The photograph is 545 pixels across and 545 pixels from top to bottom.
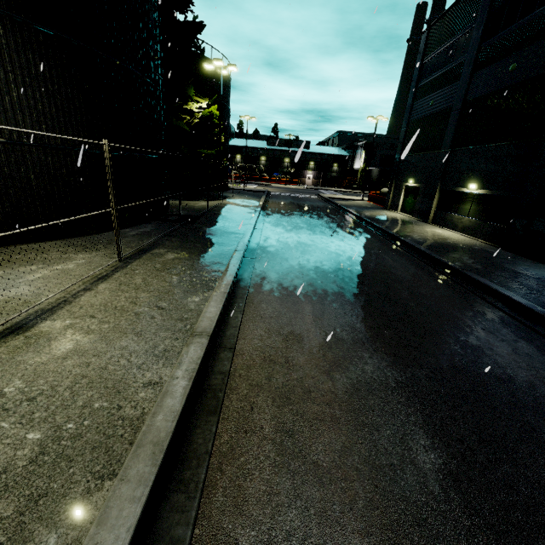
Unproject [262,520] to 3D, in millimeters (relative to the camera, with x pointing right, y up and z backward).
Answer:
(-87, -2208, -2424)

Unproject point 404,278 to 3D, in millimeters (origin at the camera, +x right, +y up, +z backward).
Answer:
(4240, -206, -8781)

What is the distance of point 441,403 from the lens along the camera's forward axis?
3904 mm

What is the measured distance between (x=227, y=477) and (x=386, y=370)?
2.92 metres

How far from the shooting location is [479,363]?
4875 millimetres

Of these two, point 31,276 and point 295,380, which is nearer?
point 295,380

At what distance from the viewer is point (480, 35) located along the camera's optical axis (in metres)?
16.6

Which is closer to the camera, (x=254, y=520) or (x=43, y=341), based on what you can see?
(x=254, y=520)

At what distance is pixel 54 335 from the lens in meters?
4.53

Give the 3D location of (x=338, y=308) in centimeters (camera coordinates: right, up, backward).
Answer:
(156, -85, -643)

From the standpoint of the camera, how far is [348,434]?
3305 mm

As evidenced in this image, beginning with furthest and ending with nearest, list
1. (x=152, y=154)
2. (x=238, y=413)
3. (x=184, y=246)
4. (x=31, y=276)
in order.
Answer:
(x=152, y=154) > (x=184, y=246) > (x=31, y=276) > (x=238, y=413)

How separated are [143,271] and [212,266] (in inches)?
81.9

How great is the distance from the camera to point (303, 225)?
16.4 meters

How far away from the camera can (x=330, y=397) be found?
3840 millimetres

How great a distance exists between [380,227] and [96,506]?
1661cm

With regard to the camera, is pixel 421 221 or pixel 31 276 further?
pixel 421 221

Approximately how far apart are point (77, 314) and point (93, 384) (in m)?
1.91

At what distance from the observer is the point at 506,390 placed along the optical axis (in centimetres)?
427

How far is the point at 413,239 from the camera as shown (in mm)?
15797

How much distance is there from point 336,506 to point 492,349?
183 inches

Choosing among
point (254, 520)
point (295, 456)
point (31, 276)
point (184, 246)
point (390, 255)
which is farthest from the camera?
point (390, 255)

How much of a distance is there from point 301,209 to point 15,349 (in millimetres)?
21072
